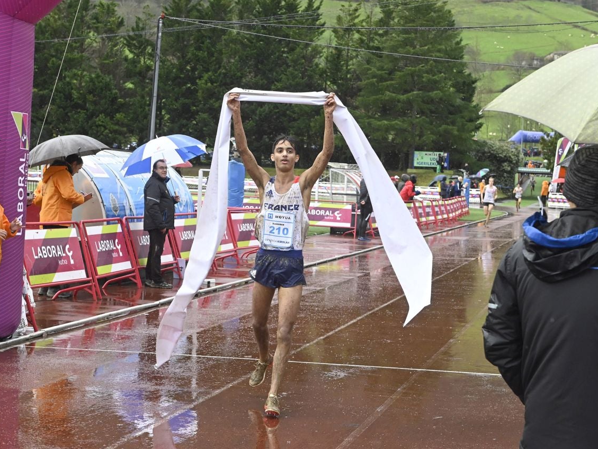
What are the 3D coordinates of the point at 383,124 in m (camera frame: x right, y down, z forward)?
(6.79, -8.08, 67.41)

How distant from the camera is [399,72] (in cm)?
6817

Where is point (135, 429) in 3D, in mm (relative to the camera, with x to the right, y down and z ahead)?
(-1142, 1427, 5807)

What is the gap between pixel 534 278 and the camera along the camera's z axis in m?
3.10

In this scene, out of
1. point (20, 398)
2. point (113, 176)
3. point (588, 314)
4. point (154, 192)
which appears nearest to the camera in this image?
point (588, 314)

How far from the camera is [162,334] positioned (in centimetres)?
635

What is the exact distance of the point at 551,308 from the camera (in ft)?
9.98

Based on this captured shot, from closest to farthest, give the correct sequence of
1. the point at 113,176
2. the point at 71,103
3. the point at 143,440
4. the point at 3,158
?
the point at 143,440, the point at 3,158, the point at 113,176, the point at 71,103

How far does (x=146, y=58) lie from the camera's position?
6806 centimetres

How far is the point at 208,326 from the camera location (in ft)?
33.0

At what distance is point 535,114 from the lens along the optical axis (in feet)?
13.3

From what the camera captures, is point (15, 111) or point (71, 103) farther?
point (71, 103)

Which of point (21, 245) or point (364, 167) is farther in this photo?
point (21, 245)

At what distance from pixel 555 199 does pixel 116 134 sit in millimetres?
32381

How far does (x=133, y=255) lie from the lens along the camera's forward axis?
43.3ft

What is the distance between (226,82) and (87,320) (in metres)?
59.1

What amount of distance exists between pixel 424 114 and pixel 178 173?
50.6m

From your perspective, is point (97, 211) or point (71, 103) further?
point (71, 103)

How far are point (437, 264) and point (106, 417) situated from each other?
12875mm

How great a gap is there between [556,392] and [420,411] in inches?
138

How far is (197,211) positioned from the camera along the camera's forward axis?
17.5 metres

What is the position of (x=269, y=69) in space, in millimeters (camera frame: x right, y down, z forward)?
(-2468, -12865, 69298)

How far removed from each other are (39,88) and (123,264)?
53.4 m
